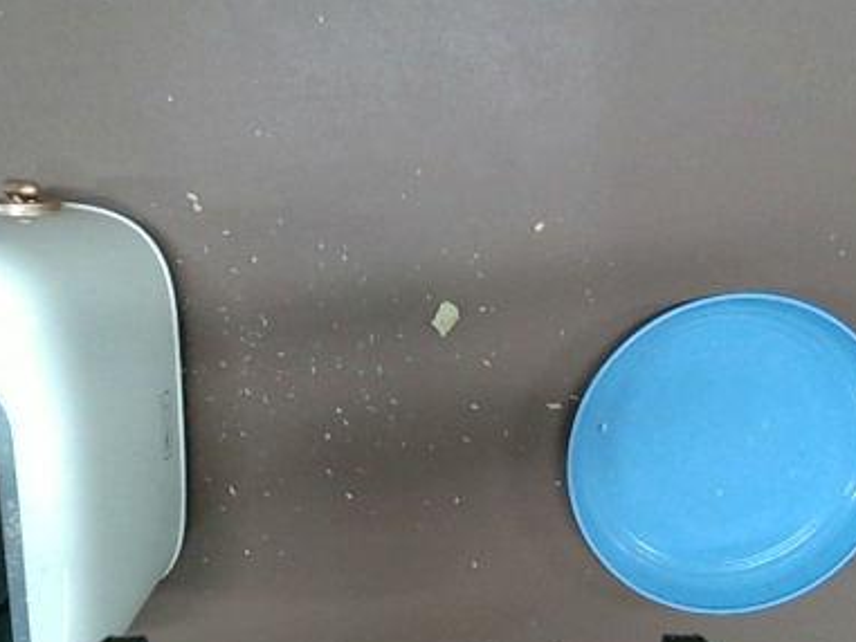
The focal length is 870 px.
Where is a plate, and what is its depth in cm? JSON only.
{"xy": [733, 456], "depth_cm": 52.6}
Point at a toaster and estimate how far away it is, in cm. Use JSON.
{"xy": [10, 333], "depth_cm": 34.0}
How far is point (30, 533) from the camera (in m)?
0.352
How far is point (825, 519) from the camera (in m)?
0.533
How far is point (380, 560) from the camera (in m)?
0.537
